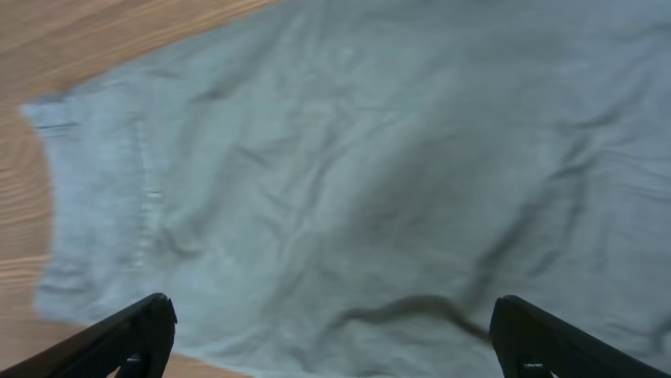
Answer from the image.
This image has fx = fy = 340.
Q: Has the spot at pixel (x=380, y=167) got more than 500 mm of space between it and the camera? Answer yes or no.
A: No
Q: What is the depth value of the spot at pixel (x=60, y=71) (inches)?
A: 12.7
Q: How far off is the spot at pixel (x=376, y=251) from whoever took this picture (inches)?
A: 10.1
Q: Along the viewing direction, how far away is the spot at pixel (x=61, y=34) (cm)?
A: 31.7
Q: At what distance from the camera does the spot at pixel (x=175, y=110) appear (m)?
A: 0.292
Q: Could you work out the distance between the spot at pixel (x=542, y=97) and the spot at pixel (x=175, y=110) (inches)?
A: 11.0
